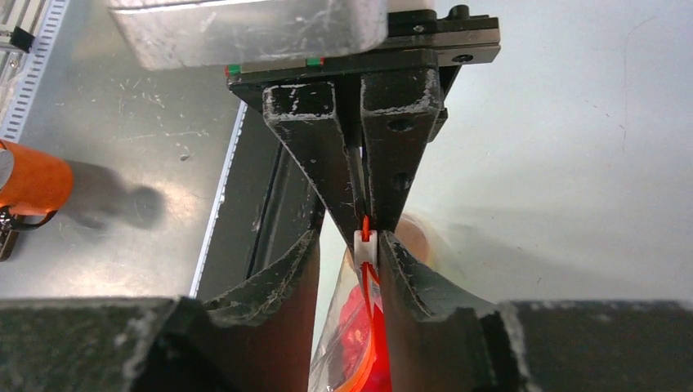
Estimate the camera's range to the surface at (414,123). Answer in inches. 4.1 in
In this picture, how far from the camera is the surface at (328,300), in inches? 15.8 in
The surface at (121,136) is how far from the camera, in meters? 0.486 m
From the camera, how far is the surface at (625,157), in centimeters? 37.5 cm
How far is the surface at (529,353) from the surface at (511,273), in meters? 0.381 m
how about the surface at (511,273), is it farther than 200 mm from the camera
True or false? True
